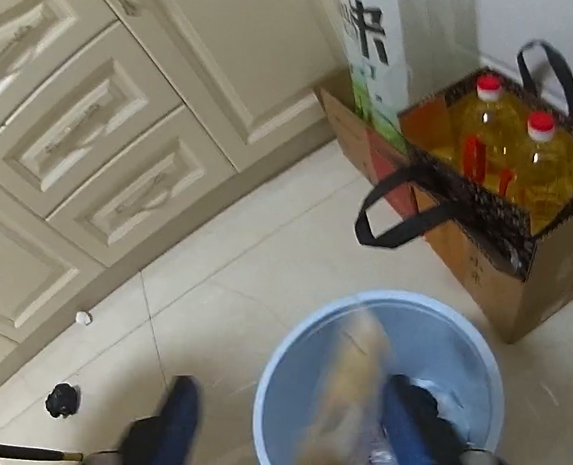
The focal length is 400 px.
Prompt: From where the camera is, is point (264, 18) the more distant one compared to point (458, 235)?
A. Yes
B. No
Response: A.

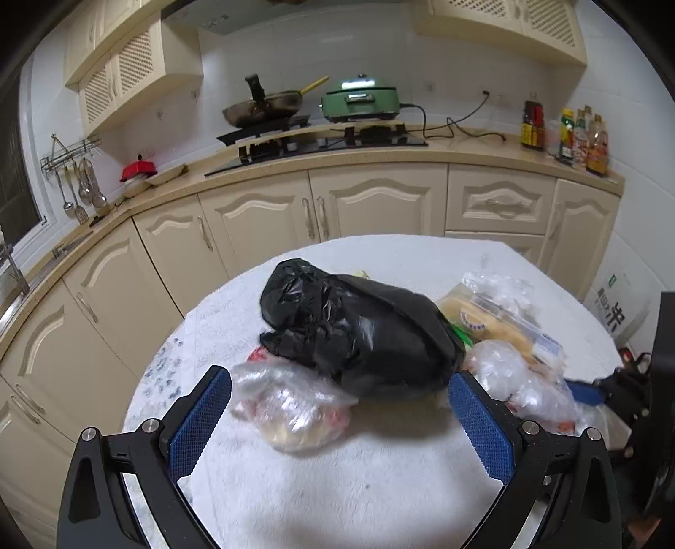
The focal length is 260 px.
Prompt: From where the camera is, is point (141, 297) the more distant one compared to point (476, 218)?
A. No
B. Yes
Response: B.

